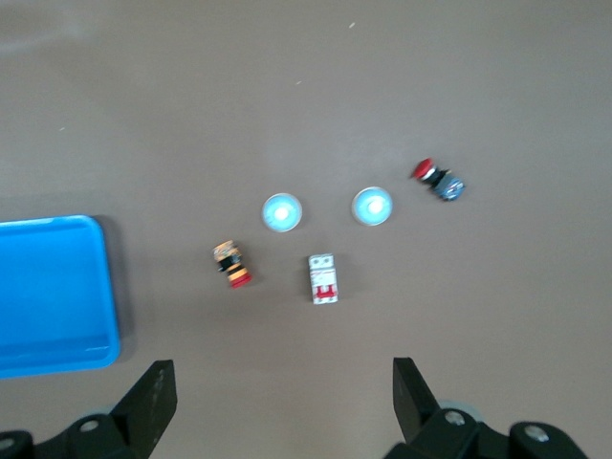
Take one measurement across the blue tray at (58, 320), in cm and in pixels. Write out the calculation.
True size ≈ 25.7 cm
Edges: (45, 219), (61, 370)
Size in the image = √((61 - 45)² + (370 - 219)²) = 152 px
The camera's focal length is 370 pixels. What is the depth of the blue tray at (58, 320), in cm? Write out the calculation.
Distance from the camera = focal length × true size / size in the image = 370 × 25.7 / 152 = 62.6 cm
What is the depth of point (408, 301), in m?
0.647
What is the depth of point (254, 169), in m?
0.625
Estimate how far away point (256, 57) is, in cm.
60.6
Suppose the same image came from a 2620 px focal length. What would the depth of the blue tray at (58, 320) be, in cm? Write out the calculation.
Distance from the camera = focal length × true size / size in the image = 2620 × 25.7 / 152 = 443.0 cm
